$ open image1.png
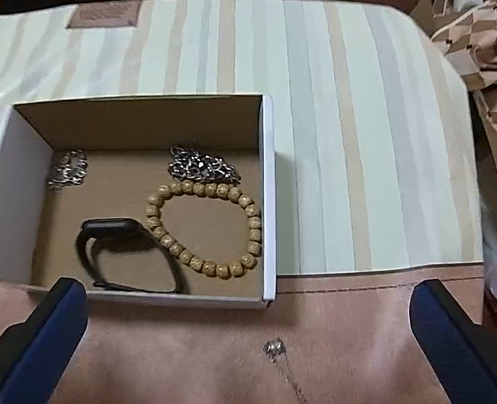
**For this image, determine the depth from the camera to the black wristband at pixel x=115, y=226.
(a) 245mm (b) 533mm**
(a) 245mm

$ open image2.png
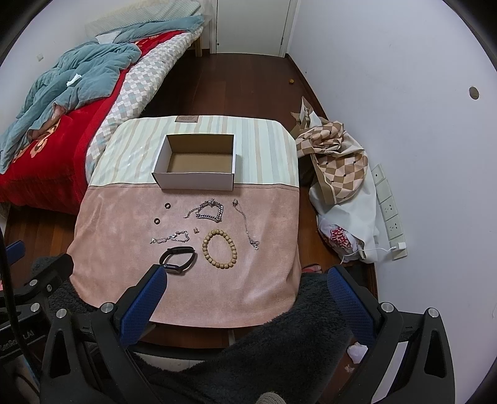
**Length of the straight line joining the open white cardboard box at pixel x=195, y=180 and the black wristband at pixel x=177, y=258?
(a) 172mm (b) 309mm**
(a) 172mm

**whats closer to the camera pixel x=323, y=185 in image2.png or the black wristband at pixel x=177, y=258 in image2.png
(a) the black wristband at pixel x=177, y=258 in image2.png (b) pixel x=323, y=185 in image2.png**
(a) the black wristband at pixel x=177, y=258 in image2.png

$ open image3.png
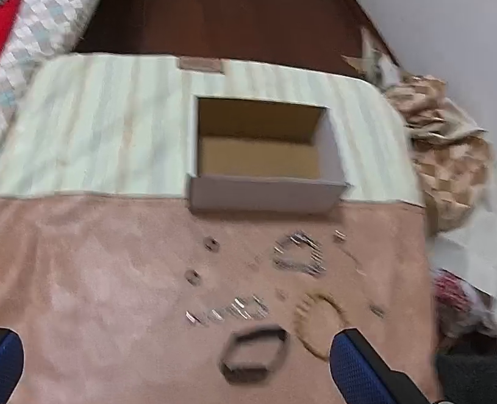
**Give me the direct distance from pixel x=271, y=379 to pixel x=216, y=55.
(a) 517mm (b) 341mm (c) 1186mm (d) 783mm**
(c) 1186mm

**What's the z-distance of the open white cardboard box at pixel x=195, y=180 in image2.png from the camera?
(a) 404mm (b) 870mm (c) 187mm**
(a) 404mm

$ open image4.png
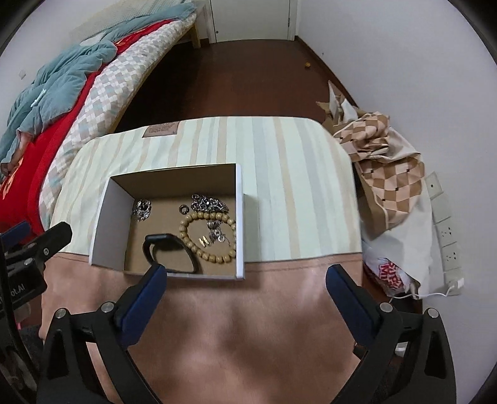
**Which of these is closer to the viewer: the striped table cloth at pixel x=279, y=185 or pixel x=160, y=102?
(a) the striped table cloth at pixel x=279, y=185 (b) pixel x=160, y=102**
(a) the striped table cloth at pixel x=279, y=185

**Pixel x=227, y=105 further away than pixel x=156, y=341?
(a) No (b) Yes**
(b) Yes

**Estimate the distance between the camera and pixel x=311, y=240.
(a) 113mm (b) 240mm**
(b) 240mm

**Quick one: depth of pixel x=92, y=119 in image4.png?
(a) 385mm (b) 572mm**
(a) 385mm

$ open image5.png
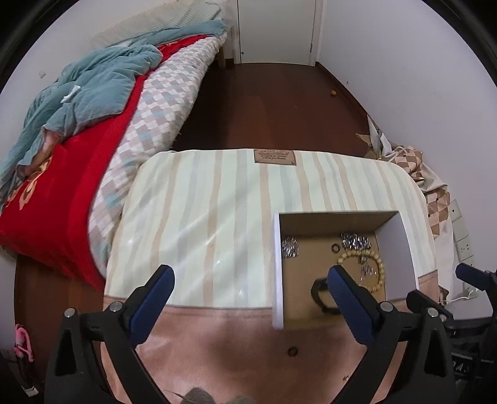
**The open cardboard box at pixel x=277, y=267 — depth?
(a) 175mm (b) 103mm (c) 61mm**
(a) 175mm

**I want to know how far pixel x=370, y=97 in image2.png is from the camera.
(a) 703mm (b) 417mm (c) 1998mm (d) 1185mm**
(a) 703mm

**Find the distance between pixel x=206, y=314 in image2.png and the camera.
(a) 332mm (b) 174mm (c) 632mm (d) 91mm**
(a) 332mm

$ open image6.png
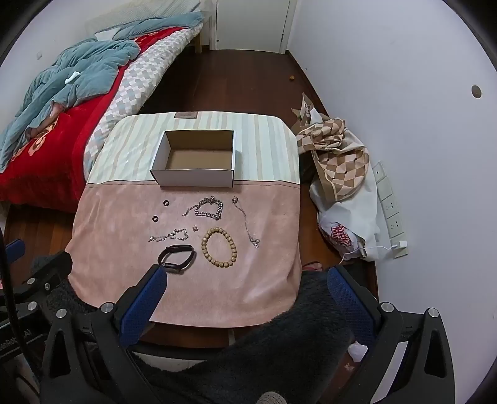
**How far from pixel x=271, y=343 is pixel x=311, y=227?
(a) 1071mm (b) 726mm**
(b) 726mm

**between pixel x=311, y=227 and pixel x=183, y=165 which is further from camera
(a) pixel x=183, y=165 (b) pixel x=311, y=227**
(b) pixel x=311, y=227

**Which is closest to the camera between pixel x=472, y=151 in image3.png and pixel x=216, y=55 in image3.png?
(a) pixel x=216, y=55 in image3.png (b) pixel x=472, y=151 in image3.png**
(b) pixel x=472, y=151 in image3.png

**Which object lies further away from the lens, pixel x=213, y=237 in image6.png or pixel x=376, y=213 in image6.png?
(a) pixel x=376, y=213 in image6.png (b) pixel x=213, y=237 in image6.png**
(a) pixel x=376, y=213 in image6.png

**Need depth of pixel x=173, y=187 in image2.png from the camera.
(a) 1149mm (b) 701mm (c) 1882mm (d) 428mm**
(d) 428mm

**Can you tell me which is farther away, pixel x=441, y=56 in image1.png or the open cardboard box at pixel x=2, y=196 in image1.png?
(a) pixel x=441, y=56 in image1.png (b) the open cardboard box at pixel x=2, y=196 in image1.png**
(a) pixel x=441, y=56 in image1.png

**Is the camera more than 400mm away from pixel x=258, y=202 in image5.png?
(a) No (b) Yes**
(a) No

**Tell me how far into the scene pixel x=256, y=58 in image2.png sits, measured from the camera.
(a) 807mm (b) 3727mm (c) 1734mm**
(c) 1734mm

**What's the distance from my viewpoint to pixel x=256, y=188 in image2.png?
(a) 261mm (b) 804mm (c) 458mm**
(c) 458mm

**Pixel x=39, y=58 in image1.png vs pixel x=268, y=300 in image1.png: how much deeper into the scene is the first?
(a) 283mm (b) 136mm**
(b) 136mm

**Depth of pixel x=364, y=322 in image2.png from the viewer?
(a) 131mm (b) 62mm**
(b) 62mm

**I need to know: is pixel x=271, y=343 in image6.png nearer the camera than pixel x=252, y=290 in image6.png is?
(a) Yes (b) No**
(a) Yes

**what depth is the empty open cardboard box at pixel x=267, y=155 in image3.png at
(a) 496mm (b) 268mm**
(a) 496mm

